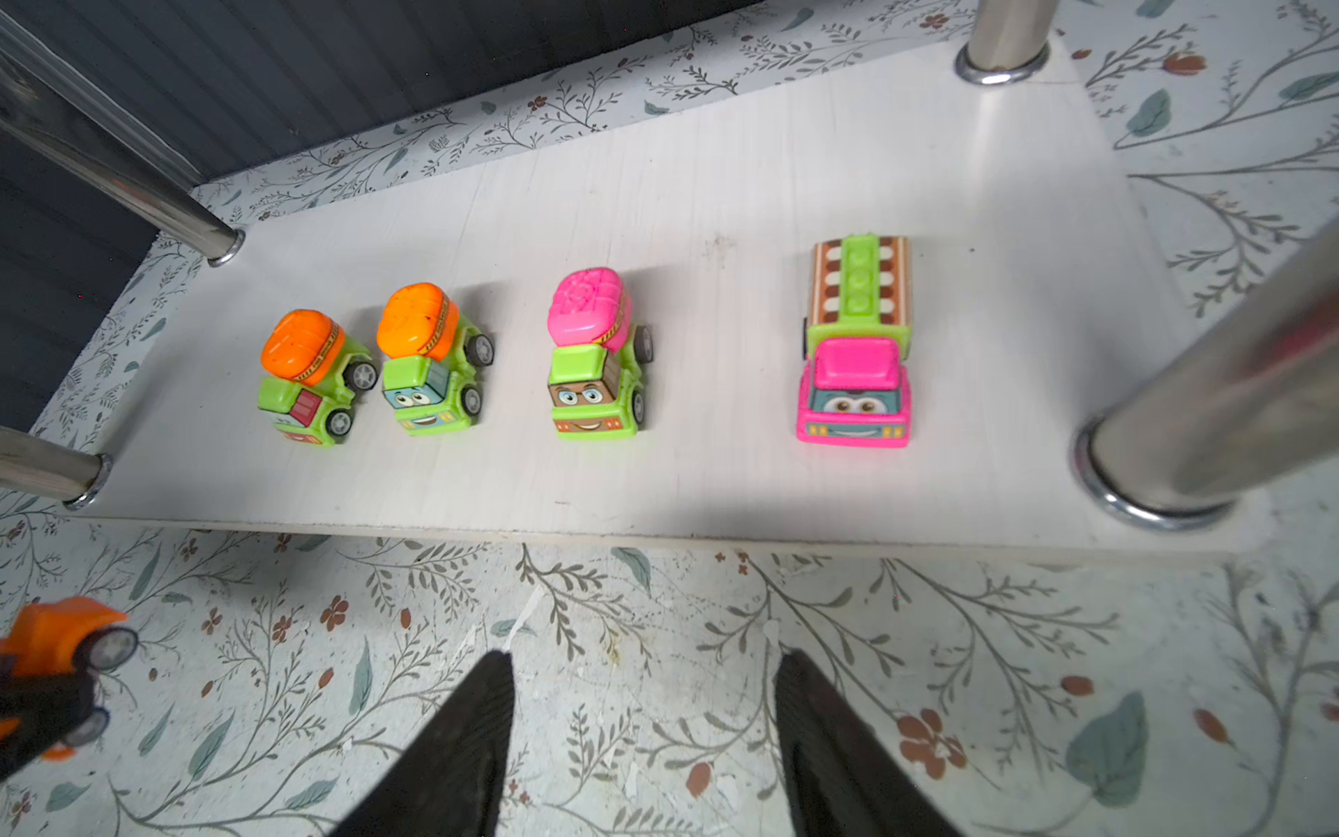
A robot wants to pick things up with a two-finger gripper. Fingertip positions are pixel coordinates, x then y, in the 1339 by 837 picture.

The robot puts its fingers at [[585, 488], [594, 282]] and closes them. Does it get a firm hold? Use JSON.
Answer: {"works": true}

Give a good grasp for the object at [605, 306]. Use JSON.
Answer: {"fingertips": [[500, 447], [696, 289]]}

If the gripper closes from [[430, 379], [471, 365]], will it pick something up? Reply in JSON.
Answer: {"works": false, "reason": "too_narrow"}

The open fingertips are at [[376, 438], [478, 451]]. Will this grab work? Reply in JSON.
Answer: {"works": false, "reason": "slips"}

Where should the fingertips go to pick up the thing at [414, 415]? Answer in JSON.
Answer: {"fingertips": [[434, 459], [464, 299]]}

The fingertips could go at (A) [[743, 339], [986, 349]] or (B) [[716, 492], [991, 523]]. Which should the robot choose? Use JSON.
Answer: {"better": "A", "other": "misses"}

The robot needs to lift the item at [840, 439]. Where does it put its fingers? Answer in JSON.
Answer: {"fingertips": [[766, 361], [948, 362]]}

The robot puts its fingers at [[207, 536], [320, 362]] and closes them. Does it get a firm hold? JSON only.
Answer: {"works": false, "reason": "finger_hits_object"}

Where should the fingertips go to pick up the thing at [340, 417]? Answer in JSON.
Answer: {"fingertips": [[276, 478], [374, 311]]}

